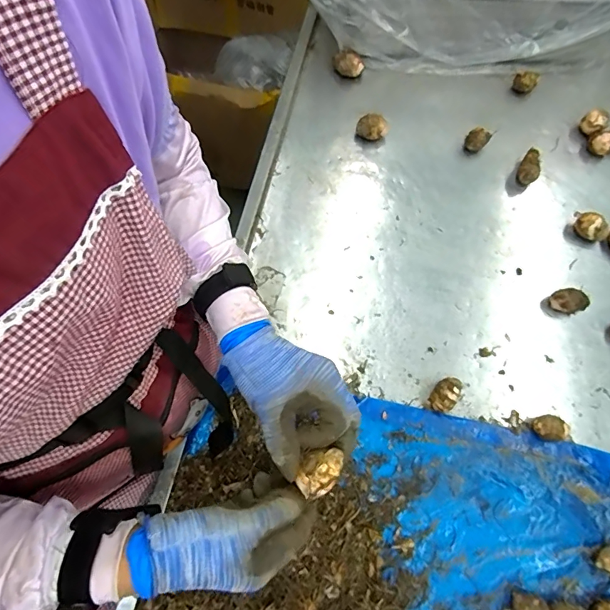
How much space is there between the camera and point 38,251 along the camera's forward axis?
0.217 metres

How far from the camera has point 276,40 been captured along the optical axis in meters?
1.198

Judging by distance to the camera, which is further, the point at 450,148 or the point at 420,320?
the point at 450,148

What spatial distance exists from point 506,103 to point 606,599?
0.733 metres

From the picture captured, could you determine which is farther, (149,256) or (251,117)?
(251,117)

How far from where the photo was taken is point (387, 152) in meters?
0.706

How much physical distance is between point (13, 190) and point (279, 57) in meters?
1.171

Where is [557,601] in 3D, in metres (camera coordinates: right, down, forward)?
(0.297, 0.348, 0.507)

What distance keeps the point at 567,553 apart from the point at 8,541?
59.5cm

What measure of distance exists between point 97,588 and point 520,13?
87.6 centimetres

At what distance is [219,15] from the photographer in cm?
131.8

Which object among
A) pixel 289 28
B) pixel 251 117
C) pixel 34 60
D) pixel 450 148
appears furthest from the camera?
pixel 289 28

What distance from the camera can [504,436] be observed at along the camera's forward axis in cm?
57.8

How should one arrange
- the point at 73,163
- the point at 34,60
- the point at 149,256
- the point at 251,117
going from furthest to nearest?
the point at 251,117
the point at 149,256
the point at 73,163
the point at 34,60

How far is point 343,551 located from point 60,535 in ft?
1.074

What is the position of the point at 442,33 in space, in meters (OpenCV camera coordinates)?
(0.211, -0.418, 0.664)

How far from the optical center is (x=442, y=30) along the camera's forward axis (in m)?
0.663

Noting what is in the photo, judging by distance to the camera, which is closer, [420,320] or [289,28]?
[420,320]

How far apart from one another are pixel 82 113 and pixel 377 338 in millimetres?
473

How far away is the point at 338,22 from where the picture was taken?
67.6cm

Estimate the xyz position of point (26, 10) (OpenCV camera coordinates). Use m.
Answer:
(-0.125, -0.133, 0.194)

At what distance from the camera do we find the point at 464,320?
0.628 m

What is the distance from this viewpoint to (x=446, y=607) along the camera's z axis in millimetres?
515
